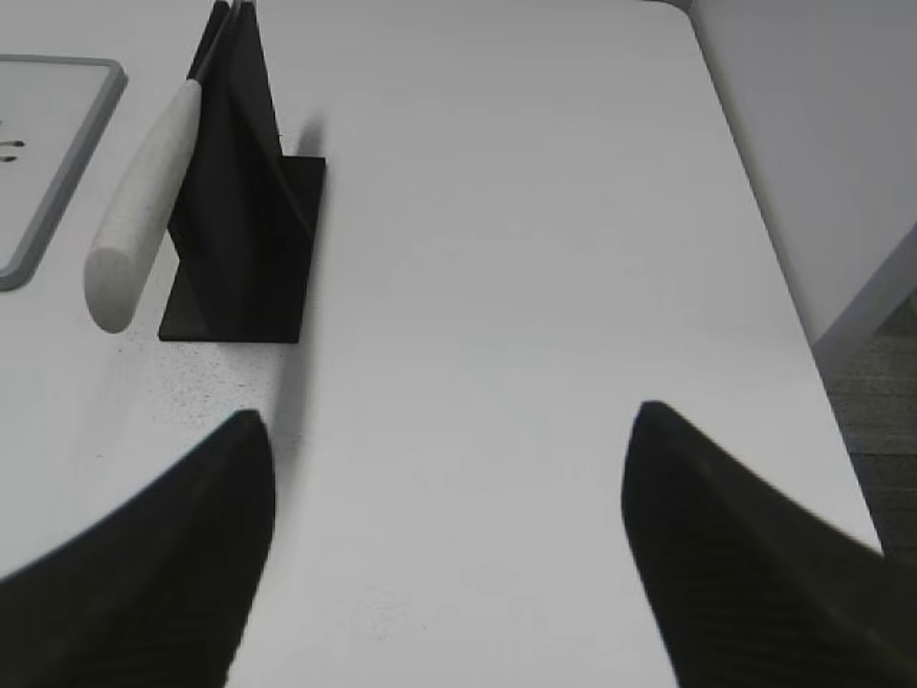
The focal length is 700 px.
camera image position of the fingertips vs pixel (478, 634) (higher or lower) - Higher
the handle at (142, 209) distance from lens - 269 mm
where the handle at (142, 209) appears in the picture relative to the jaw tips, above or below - Above
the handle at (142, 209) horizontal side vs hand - Left
